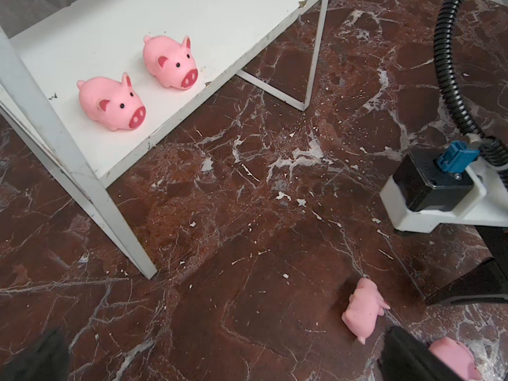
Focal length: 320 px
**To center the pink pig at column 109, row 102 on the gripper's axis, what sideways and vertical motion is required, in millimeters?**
Left: 75 mm, then up: 24 mm

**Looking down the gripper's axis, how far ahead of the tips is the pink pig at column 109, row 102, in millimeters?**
149 mm

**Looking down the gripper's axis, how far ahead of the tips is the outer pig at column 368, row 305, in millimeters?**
135 mm

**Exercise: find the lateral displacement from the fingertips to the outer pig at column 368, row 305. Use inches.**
Right: 5.0 in

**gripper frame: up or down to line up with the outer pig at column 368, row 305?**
Down

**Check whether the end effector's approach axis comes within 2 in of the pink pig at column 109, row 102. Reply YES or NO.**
NO

